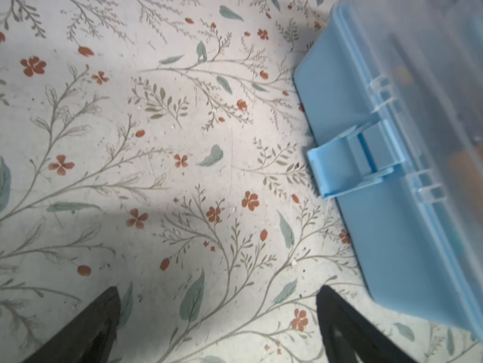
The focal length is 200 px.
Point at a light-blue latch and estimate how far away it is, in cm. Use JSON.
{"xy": [351, 163], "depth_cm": 18.4}
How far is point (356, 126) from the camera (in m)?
0.17
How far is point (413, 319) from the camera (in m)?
0.20
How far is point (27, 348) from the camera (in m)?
0.11
